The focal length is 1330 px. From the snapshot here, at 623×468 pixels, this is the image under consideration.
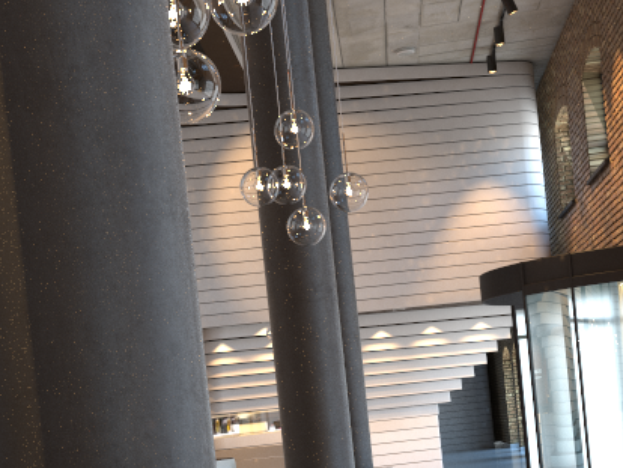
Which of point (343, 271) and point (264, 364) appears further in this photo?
point (264, 364)

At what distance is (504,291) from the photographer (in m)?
16.2

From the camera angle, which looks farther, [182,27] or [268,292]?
[268,292]

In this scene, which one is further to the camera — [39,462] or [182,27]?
[182,27]

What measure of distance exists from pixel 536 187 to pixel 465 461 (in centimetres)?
971

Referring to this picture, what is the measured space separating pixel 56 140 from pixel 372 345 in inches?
745

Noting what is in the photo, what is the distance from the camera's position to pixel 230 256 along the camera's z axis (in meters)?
19.5

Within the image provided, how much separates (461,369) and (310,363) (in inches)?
573

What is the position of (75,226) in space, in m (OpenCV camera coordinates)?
(-0.30, -0.01, 1.71)

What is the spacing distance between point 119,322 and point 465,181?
18650 millimetres

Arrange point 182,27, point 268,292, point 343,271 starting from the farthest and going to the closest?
point 343,271, point 268,292, point 182,27

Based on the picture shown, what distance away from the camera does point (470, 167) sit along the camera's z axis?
20.2 meters

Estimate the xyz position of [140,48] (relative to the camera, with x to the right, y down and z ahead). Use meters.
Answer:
(-0.23, -0.24, 1.82)

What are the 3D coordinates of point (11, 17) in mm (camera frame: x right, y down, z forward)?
(-383, -272, 1741)

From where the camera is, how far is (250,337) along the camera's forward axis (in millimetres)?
19765

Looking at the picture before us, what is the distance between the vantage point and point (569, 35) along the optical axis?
1865 cm

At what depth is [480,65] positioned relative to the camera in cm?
2039

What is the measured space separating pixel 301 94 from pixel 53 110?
554cm

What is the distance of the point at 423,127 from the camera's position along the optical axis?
66.2 ft

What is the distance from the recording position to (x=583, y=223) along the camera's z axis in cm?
1872

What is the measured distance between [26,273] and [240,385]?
18.3 metres

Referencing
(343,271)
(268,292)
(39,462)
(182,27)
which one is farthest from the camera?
(343,271)

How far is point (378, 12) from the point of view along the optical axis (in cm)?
1739
